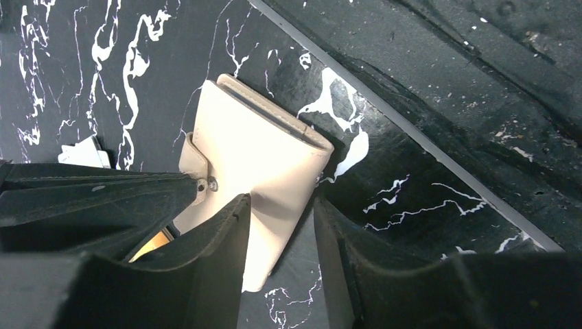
TCP advance needed to reach the wallet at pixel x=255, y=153 = 16 millimeters
the wallet horizontal side vs hand = left
